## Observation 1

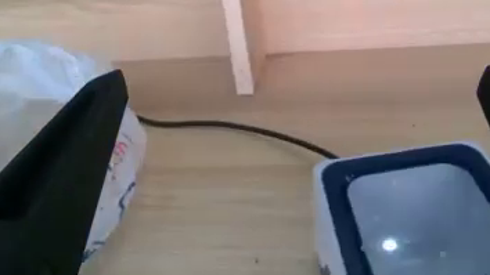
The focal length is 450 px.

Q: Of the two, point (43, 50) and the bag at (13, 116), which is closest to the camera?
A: point (43, 50)
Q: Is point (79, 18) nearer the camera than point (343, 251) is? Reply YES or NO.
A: NO
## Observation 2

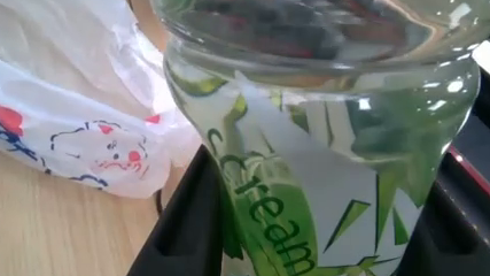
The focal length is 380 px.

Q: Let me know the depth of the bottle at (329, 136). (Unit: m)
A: about 0.069 metres
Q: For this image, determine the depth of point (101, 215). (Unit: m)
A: about 0.325 metres
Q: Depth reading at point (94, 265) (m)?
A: about 0.280 metres
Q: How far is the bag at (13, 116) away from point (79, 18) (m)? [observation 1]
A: about 0.194 metres
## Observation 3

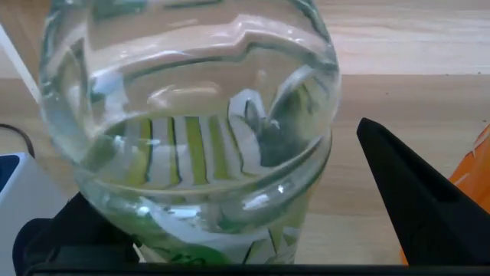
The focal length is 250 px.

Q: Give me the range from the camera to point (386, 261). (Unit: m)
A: about 0.198 metres
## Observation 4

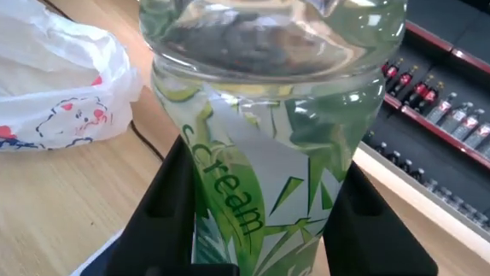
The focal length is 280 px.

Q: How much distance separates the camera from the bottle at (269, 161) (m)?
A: about 0.073 metres
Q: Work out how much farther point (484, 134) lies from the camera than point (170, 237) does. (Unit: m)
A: about 1.498 metres
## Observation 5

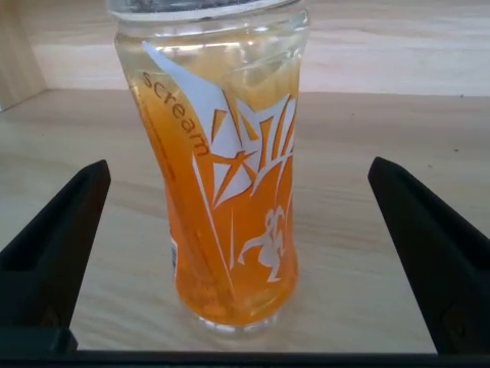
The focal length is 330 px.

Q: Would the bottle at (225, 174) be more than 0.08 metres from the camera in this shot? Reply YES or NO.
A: YES
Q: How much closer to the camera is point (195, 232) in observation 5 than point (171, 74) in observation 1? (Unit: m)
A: 0.411 metres
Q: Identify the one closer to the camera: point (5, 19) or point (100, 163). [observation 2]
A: point (100, 163)
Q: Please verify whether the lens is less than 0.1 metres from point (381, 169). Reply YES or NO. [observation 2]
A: YES
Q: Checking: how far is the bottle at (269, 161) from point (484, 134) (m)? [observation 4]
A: about 1.974 metres
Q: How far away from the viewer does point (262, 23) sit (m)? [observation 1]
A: about 0.544 metres
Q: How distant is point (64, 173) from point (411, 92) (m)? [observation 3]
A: about 0.506 metres
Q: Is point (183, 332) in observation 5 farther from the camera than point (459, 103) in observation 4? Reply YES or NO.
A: NO
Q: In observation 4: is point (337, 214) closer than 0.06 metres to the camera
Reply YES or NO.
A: NO
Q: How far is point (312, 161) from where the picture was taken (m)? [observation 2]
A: about 0.071 metres
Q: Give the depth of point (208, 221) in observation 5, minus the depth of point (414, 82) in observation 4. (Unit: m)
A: -1.655 metres
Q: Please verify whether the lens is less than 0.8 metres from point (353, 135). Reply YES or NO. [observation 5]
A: YES
